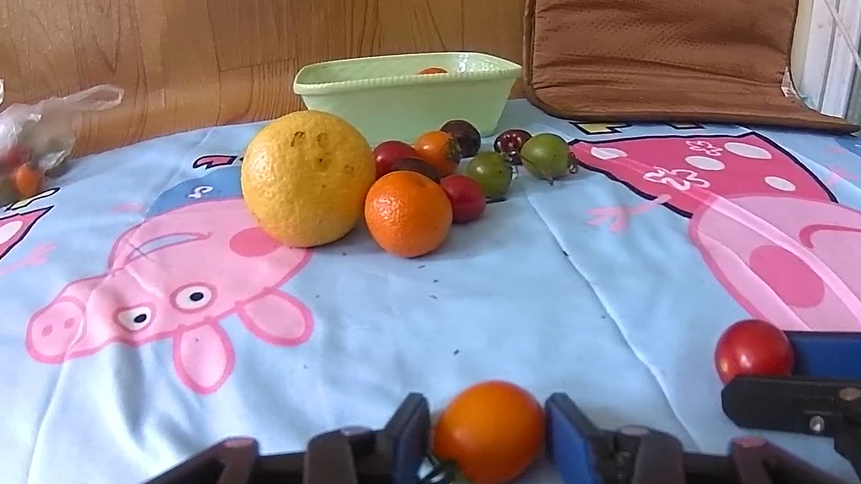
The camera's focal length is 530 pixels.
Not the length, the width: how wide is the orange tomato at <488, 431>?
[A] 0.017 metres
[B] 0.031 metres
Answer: B
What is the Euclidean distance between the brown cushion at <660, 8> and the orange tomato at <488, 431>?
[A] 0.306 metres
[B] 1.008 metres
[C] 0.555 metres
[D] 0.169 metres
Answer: C
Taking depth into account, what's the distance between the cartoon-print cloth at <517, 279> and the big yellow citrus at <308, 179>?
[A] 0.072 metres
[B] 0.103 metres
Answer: B
